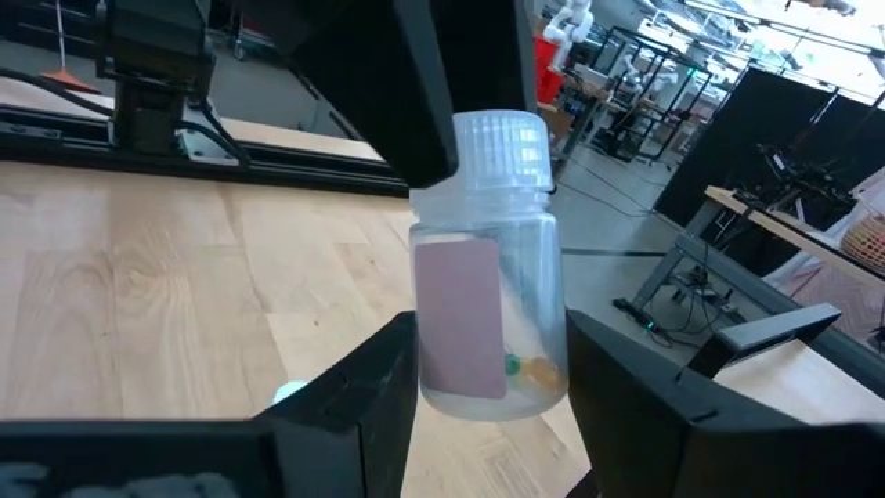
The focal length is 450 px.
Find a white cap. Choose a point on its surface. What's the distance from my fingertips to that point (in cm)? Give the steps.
Where the fingertips would meet: at (488, 328), depth: about 10.9 cm
White cap: at (502, 139), depth: about 9.0 cm
Forward = object depth - fingertip depth = 9.0 - 10.9 = -1.9 cm
Right of the fingertips: about 0.1 cm
Down from the fingertips: about -4.1 cm
Distance = sqrt(forward^2 + right^2 + down^2) = sqrt((-1.9)^2 + 0.1^2 + (-4.1)^2) = 4.5 cm
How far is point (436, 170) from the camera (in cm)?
8.6
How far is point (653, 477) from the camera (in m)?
0.07
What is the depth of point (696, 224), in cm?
241.1
